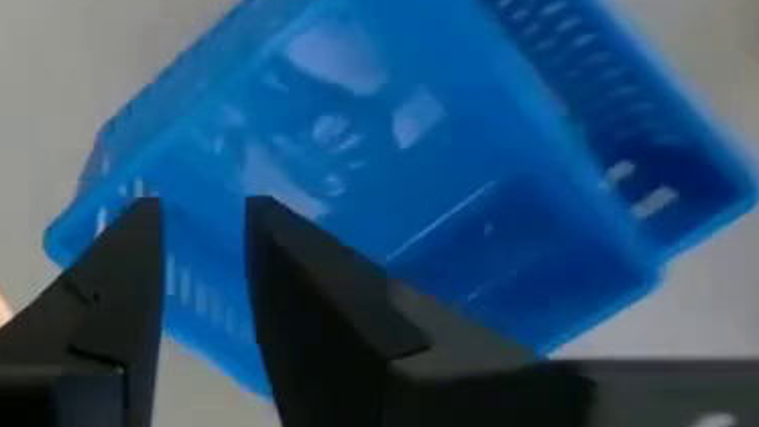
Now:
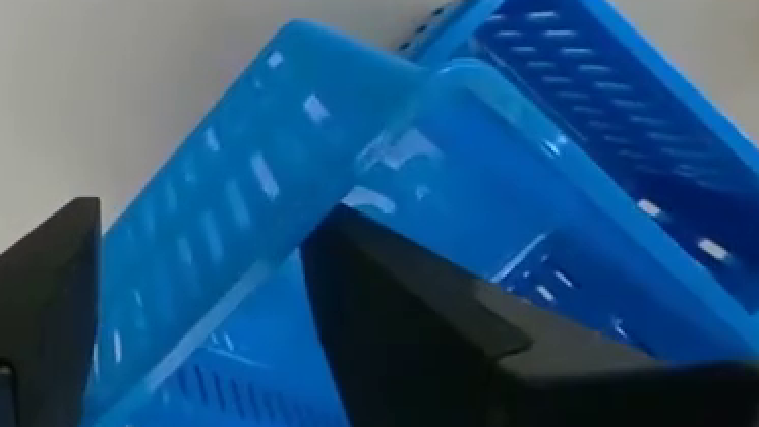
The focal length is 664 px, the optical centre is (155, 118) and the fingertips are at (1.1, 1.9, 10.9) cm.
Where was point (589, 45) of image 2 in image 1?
out of view
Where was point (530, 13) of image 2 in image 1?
out of view
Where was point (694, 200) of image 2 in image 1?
[652, 156]
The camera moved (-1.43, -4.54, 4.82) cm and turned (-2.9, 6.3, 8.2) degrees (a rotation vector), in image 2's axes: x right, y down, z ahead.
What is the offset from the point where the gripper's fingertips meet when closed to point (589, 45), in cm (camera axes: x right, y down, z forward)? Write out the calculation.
Same point in image 1: out of view, so can't triangulate
Depth by eye ≈ 16.4 cm
Right of the camera ≈ 10.9 cm
Down from the camera ≈ -1.8 cm
Offset = (right, down, depth) - fingertips = (10.9, -1.8, 16.4) - (1.1, 1.9, 10.9) = (9.8, -3.7, 5.5) cm
Between the fingers? no
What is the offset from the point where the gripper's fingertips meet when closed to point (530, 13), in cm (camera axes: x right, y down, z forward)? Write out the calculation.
Same point in image 1: out of view, so can't triangulate
Depth by eye ≈ 17.1 cm
Right of the camera = (x - centre x) * depth / focal length = (530 - 155) * 17.1 / 664 = 9.7 cm
Down from the camera = (y - centre y) * depth / focal length = (13 - 118) * 17.1 / 664 = -2.7 cm
Offset = (right, down, depth) - fingertips = (9.7, -2.7, 17.1) - (1.1, 1.9, 10.9) = (8.6, -4.6, 6.2) cm
Between the fingers? no
